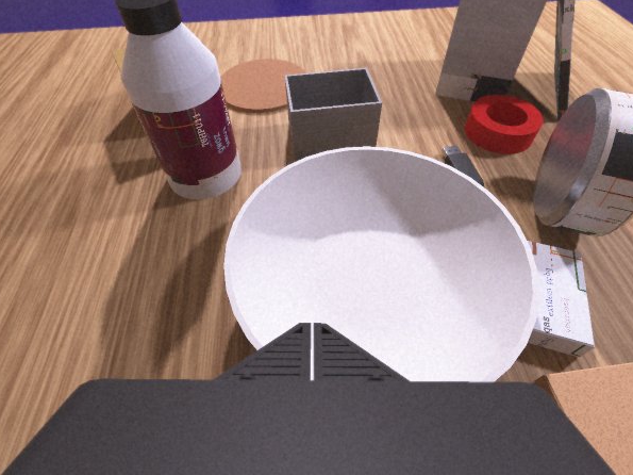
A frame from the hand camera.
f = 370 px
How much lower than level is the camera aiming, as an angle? About 54°.
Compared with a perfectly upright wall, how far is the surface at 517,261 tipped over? About 21°.
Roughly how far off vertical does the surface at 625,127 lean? About 66°.
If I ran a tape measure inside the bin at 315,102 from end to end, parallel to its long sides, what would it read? About 6.3 cm.
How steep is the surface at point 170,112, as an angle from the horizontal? About 89°.
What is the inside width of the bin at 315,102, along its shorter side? About 4.6 cm.
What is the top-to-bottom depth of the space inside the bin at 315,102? About 4.4 cm.
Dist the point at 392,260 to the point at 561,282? About 9.3 cm.
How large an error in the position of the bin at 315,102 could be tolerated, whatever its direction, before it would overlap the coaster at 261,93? About 2.2 cm.
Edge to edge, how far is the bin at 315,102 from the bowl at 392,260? About 3.6 cm.
